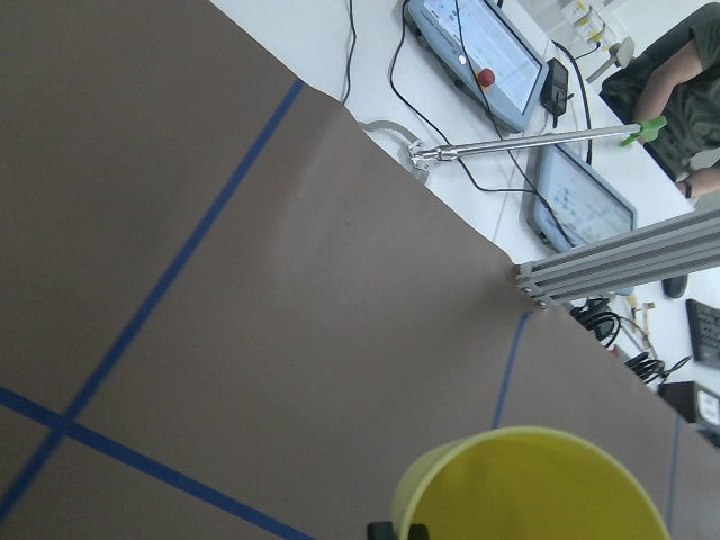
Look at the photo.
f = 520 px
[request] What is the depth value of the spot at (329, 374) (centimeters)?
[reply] 48.9 cm
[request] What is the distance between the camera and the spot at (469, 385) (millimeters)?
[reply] 592 mm
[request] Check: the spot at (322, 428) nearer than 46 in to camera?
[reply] yes
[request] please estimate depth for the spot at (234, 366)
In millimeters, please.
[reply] 438 mm
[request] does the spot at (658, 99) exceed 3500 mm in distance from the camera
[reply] no
